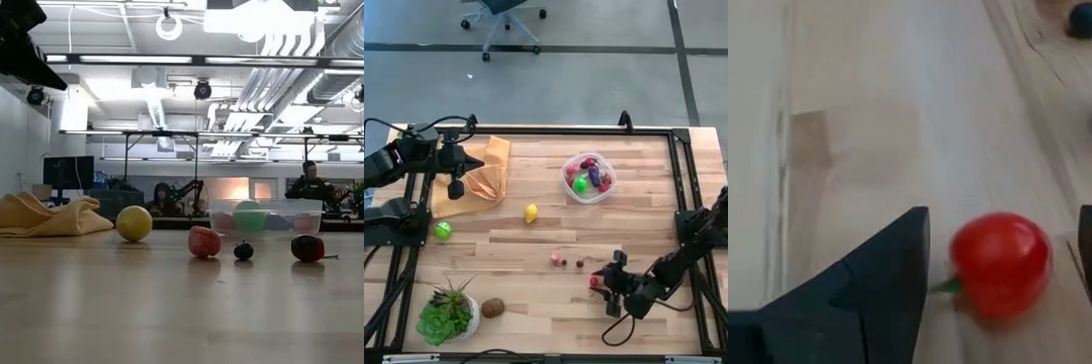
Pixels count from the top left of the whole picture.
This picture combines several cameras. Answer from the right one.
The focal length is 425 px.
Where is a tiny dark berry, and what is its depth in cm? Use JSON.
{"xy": [1087, 18], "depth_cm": 16.4}
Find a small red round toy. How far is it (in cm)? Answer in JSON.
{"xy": [998, 261], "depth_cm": 10.3}
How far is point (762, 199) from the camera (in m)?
0.133
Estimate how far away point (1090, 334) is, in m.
0.110
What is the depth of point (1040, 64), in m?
0.163
